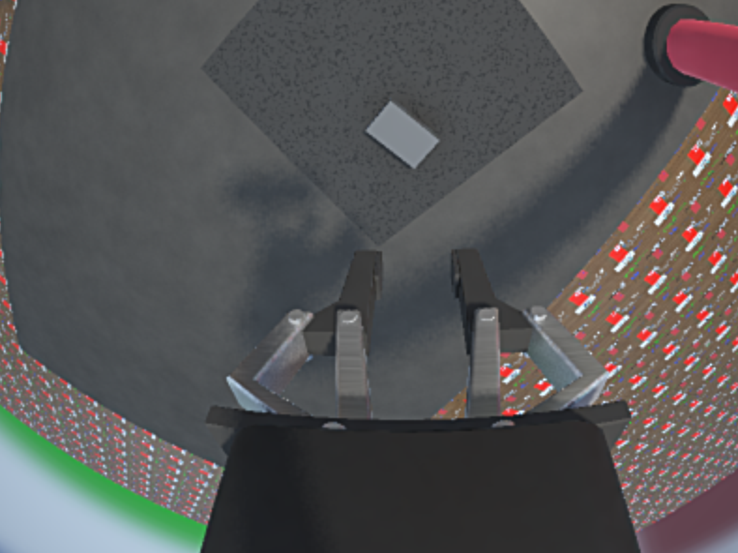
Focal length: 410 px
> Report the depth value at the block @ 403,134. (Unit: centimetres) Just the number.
36.3
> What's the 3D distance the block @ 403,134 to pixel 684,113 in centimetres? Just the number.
32.1
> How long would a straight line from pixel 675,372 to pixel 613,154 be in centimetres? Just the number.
194.4
